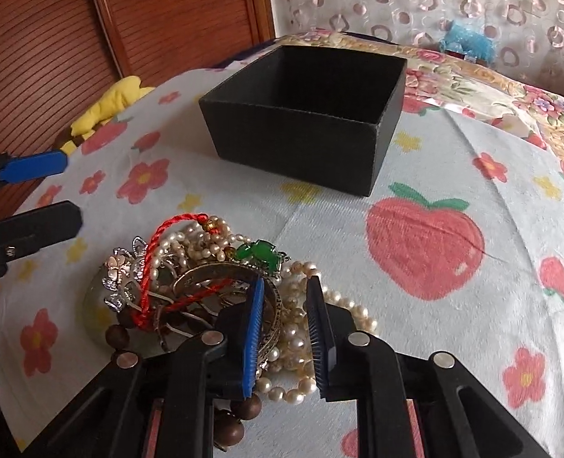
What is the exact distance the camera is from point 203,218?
15.8cm

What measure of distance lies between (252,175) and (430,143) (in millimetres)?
150

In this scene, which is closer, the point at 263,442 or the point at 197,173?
the point at 263,442

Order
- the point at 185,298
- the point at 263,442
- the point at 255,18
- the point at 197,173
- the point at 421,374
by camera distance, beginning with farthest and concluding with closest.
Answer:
the point at 255,18 → the point at 197,173 → the point at 185,298 → the point at 263,442 → the point at 421,374

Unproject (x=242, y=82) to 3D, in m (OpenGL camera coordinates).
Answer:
(-0.033, 0.122, -0.208)

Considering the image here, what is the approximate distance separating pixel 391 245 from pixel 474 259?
5.5 centimetres

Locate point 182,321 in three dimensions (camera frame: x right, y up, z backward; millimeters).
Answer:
(-51, -48, -131)

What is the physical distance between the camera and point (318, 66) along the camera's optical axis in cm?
23.1

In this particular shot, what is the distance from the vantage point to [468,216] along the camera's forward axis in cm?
15.7

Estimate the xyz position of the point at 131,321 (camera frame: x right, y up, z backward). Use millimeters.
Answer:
(-77, -48, -123)

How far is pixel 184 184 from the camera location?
21.1cm

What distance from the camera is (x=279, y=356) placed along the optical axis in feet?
0.377

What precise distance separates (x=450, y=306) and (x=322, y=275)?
74 millimetres

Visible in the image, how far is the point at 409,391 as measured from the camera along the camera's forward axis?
6.3cm

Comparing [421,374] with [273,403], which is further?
[273,403]

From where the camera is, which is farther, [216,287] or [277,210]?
[277,210]

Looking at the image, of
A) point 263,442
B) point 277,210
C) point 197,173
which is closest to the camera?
point 263,442

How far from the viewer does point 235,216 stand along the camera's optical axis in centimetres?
18.4

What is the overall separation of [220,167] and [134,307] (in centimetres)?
13.3

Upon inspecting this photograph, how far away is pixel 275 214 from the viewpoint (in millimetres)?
179

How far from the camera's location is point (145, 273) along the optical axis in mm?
130

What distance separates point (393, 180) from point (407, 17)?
1.948 m

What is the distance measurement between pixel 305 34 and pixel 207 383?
1.473 metres
